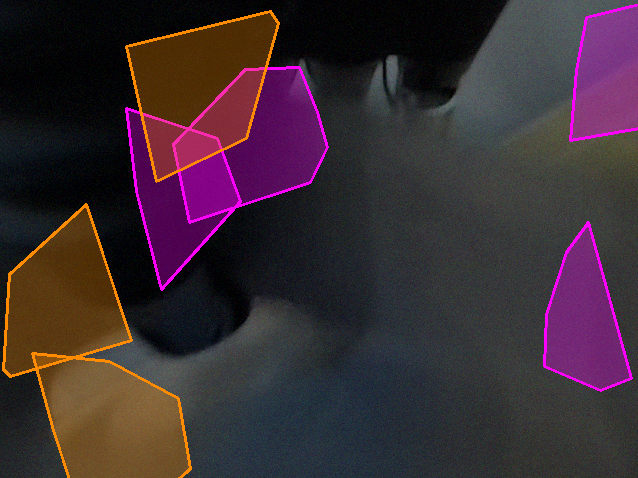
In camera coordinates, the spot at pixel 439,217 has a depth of 103 millimetres.
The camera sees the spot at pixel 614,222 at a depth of 94 millimetres.
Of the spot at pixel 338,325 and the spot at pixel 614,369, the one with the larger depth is the spot at pixel 338,325.
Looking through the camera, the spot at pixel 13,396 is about 120 millimetres away.
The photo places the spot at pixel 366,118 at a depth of 100 millimetres.
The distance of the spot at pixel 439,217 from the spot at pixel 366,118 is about 30 millimetres.
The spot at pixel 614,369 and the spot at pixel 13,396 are 162 millimetres apart.
